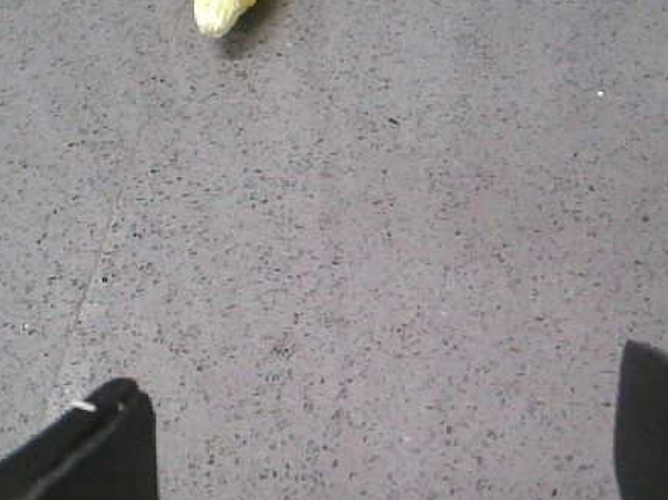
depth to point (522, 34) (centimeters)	40.3
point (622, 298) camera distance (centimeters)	30.3
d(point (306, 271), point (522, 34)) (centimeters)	18.9
